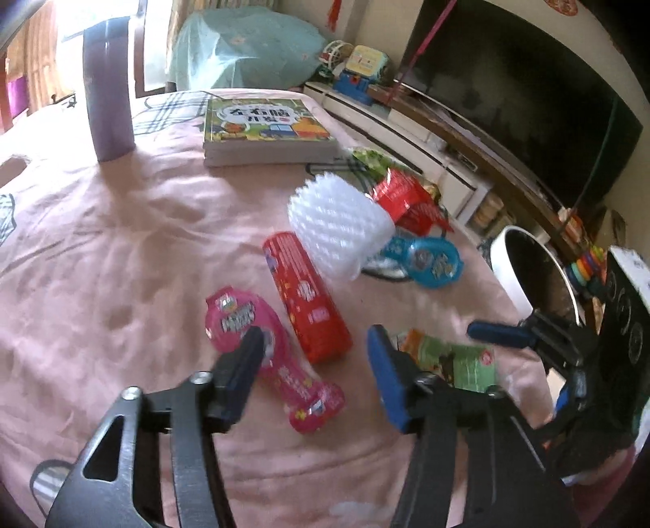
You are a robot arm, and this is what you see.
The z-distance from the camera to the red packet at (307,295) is 148 millimeters.
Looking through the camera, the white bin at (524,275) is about 326 millimeters away.
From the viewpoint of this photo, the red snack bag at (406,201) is 198 millimeters away.
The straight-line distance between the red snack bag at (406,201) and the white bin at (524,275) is 329 millimeters.
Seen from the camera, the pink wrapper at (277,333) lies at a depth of 144 millimeters.
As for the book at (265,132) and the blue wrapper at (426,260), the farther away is the book.
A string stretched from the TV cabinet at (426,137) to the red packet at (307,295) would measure 1154 millimeters.
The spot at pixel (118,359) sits 117 millimeters from the camera.
